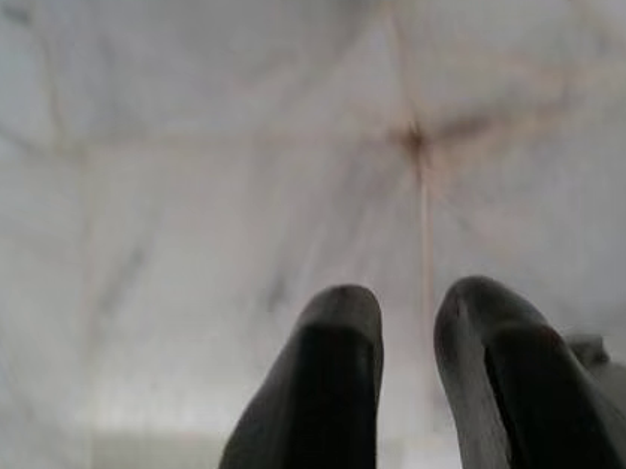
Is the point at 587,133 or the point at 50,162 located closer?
the point at 587,133

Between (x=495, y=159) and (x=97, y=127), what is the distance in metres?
0.438

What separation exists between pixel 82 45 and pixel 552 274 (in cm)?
57.9

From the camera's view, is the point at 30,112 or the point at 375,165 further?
the point at 30,112

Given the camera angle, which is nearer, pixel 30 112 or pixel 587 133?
pixel 587 133

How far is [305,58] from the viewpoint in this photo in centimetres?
66.7

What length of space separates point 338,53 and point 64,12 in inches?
13.06

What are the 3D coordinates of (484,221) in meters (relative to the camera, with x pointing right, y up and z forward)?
(0.179, 0.013, 0.624)

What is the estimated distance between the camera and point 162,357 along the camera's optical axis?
68.7 centimetres

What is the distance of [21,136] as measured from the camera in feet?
2.434

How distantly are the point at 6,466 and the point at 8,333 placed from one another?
0.154 m

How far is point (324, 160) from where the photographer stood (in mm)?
658

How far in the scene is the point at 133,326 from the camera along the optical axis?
694 mm

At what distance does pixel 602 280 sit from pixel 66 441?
2.023ft

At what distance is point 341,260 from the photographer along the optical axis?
25.60 inches

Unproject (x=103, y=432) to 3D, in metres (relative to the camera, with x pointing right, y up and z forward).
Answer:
(-0.235, -0.225, 0.700)

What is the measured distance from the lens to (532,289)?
61.0 cm

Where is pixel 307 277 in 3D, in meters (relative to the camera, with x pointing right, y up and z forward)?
(-0.005, -0.047, 0.656)

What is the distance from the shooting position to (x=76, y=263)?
0.710 meters

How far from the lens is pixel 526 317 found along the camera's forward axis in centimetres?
7.7

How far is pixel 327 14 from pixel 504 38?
18.9 centimetres
